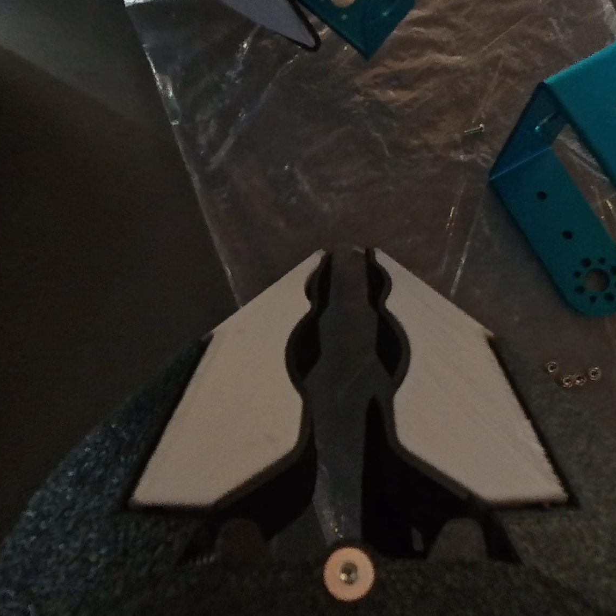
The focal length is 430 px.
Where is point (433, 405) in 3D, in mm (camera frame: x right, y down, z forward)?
(23, 18, 77)

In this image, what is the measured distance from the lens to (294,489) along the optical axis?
74mm

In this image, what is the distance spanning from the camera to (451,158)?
0.157 m

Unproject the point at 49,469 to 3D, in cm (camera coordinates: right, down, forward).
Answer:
(-9.0, 5.7, 16.6)

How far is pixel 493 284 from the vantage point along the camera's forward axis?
0.149 meters

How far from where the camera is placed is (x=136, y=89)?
0.182 m

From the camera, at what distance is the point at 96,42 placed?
0.614 ft

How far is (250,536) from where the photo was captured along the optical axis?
0.061 m

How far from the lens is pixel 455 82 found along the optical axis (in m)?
0.160

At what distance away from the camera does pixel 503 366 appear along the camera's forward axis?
3.28 inches

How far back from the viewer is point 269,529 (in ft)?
0.247

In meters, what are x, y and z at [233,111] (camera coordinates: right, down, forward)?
(-0.028, -0.078, 0.174)

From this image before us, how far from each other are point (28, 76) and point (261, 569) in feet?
0.706
